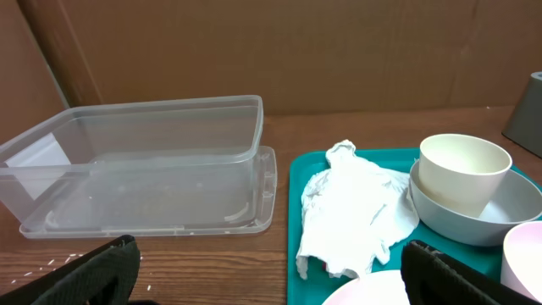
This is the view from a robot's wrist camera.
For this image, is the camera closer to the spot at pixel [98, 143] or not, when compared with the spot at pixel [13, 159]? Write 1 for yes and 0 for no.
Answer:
0
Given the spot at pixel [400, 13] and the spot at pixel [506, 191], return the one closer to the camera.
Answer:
spot at pixel [506, 191]
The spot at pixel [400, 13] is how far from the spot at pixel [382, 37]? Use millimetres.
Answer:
48
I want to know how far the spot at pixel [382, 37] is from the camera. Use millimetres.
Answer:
520
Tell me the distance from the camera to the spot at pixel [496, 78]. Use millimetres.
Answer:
548
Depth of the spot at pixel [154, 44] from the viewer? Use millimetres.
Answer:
563
